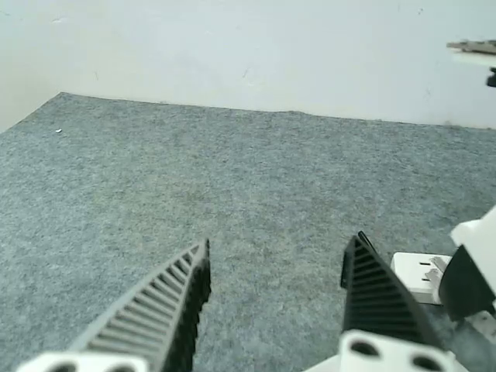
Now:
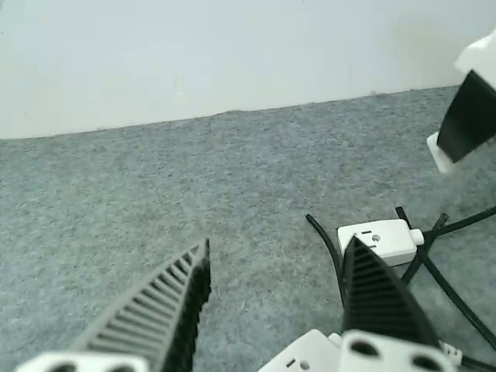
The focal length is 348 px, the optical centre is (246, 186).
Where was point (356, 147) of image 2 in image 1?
[421, 175]
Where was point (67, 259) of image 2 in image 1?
[113, 220]
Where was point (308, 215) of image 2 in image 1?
[360, 232]
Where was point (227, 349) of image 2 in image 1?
[258, 347]
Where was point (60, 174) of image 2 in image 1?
[118, 138]
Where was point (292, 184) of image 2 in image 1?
[348, 197]
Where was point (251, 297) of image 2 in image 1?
[290, 301]
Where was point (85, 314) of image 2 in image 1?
[123, 277]
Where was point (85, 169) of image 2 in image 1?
[143, 138]
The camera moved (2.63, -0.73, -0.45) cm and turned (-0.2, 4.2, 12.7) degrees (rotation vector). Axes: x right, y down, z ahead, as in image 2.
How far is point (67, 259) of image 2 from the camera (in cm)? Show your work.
In image 1: (113, 220)
Lens distortion: small
Without the rotation = (113, 220) rotated by (0.2, -4.2, -12.7) degrees = (94, 252)
Disparity in x = 94 - 67 = 27 px
Pixels from centre = 94 - 246 = -152 px
Depth = (focal length * move right - pixels from centre * move ahead) / disparity = (348 * 2.63 - (-152) * (-0.45)) / 27 = (915.24 - 68.4) / 27 = 846.84 / 27 = 31.4 cm
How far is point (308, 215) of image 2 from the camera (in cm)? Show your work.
In image 1: (360, 232)
Lens distortion: small
Without the rotation = (360, 232) rotated by (0.2, -4.2, -12.7) degrees = (339, 207)
Disparity in x = 339 - 308 = 31 px
Pixels from centre = 339 - 246 = 93 px
Depth = (focal length * move right - pixels from centre * move ahead) / disparity = (348 * 2.63 - 93 * (-0.45)) / 31 = (915.24 - (-41.85)) / 31 = 957.09 / 31 = 30.9 cm
